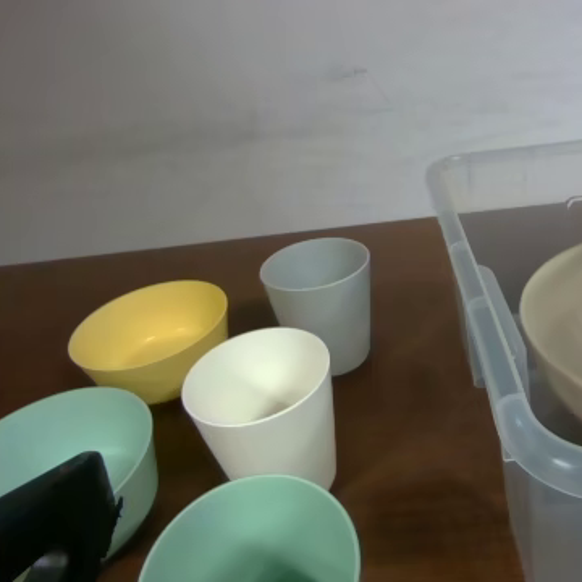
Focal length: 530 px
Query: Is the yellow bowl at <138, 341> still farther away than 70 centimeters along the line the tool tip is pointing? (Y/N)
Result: N
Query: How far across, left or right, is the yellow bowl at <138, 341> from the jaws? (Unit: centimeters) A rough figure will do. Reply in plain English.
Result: The off-center distance of the yellow bowl at <138, 341> from the gripper centerline is 20 centimeters to the left.
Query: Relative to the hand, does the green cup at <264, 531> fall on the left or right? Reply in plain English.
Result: The lateral correction needed for the green cup at <264, 531> is to the left.
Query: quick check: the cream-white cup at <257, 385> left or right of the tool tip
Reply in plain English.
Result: For alignment with the cream-white cup at <257, 385>, the direction of travel is left.
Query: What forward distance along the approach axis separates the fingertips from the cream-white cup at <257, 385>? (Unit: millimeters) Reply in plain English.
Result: Only counting the approach direction, the cream-white cup at <257, 385> is forward of the fingertip plane by 183 millimeters.
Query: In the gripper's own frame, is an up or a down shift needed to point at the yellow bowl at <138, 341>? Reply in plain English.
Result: To aim directly at the yellow bowl at <138, 341>, the end effector must shift, in its own frame, down.
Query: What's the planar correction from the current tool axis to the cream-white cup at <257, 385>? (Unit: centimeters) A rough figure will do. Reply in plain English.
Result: Aligning the claw with the cream-white cup at <257, 385> in the tool frame takes 7 centimeters to the left and 11 centimeters down.
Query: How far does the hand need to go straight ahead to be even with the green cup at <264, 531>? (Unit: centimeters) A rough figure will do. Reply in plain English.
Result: The forward distance from the fingertips along the gripper's pointing direction to the green cup at <264, 531> is 8 centimeters.
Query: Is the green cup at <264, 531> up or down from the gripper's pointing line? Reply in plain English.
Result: In the tool frame, pointing straight at the green cup at <264, 531> requires the gripper to move down.
